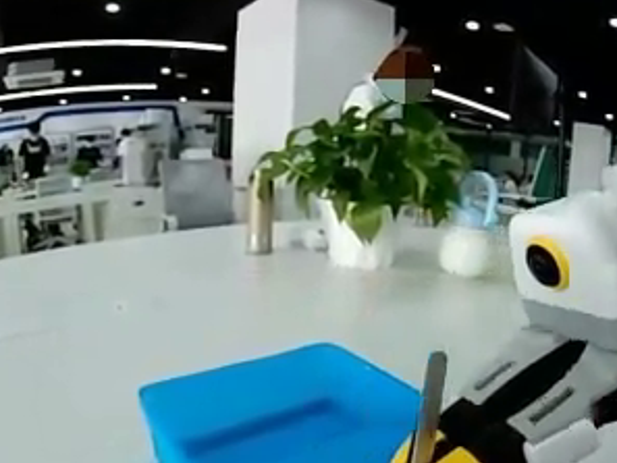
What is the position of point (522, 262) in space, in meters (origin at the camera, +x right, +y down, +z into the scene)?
(0.105, 0.011, 0.198)

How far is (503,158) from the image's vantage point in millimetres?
4891

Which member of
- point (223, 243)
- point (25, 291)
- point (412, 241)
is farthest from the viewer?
point (412, 241)

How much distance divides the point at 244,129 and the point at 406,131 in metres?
2.94

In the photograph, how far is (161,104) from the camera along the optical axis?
490.7 cm

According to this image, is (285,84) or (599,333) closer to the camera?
(599,333)

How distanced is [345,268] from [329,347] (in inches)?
19.14

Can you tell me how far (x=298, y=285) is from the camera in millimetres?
706

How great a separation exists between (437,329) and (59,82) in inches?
210.89

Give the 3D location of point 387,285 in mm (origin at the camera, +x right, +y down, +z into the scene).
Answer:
(135, 90, 737)

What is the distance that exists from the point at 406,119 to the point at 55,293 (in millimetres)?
677

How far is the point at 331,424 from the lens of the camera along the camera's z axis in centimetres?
32.2

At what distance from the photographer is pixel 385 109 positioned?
2.605 ft

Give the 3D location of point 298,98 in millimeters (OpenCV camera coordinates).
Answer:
(-68, -957, 3033)

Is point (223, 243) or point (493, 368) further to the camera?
point (223, 243)

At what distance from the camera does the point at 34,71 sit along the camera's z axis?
13.811ft

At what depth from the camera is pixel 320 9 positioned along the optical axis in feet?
9.76

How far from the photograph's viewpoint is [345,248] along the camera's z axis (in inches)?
33.20

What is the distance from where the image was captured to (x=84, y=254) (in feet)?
3.04

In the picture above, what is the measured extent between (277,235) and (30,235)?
11.737 feet

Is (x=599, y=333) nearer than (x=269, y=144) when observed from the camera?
Yes

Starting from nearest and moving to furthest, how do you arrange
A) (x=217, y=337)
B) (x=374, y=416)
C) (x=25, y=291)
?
(x=374, y=416)
(x=217, y=337)
(x=25, y=291)

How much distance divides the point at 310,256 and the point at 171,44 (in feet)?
14.16
